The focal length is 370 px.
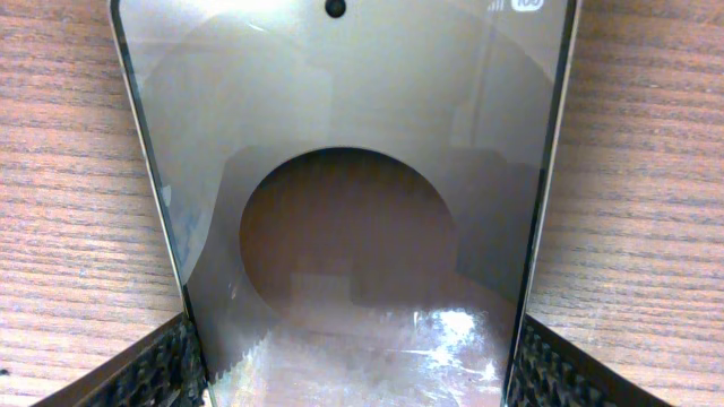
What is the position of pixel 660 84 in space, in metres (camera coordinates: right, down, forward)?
(0.058, -0.024, 0.071)

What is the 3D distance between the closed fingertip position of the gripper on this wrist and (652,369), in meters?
0.080

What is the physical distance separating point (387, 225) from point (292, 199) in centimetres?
2.0

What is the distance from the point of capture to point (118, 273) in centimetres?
9.0

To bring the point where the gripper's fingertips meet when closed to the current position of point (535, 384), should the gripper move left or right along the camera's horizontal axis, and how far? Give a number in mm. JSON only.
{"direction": "right", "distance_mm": 37}

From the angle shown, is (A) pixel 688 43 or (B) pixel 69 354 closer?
(A) pixel 688 43

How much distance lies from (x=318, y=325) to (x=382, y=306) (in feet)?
0.050

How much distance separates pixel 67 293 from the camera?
93mm

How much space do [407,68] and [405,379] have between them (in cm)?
6.9

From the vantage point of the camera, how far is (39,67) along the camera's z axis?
72mm

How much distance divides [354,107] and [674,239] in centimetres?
8.0

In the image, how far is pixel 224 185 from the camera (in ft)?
0.239

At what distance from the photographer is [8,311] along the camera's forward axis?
0.313 ft

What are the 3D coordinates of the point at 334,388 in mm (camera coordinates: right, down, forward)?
(-7, 45, 89)

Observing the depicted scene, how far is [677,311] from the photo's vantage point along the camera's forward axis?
0.302 ft

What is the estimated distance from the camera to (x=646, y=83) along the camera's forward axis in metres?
0.071

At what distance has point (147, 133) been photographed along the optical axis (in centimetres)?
7.1

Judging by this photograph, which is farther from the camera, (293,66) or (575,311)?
(575,311)

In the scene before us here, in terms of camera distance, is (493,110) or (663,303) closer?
(493,110)

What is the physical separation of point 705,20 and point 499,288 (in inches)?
2.49

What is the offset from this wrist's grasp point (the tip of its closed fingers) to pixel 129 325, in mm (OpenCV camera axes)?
(-61, -2, 1)

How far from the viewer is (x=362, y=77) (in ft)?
0.212

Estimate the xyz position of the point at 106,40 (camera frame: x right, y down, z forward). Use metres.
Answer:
(-0.049, -0.031, 0.069)
